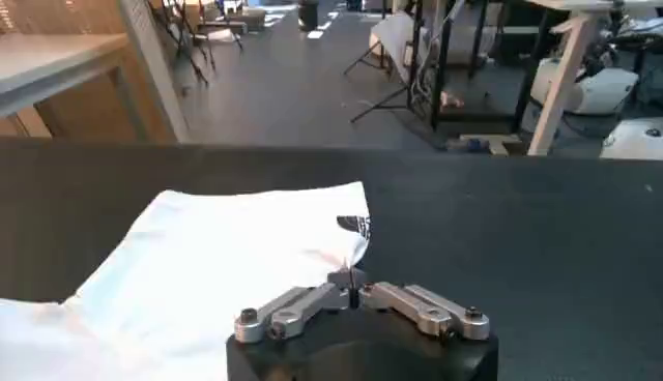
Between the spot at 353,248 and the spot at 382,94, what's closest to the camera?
spot at 353,248
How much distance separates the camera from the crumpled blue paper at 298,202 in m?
Not in this picture.
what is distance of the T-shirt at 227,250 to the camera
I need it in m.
0.25
